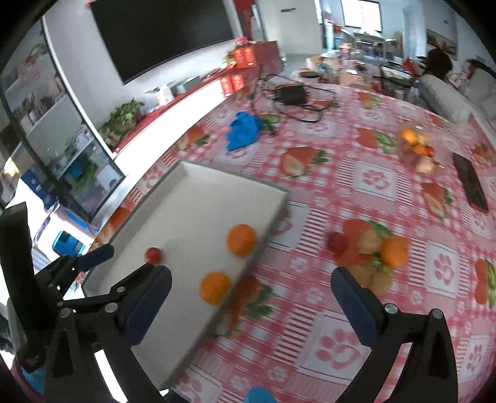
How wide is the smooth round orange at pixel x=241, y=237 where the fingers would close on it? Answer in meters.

~0.032 m

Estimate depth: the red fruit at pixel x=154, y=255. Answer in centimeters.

~22.6 cm

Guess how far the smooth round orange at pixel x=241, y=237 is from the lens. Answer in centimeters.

~20.5 cm

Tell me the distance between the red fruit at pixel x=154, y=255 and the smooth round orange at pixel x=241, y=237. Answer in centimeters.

~12.4 cm

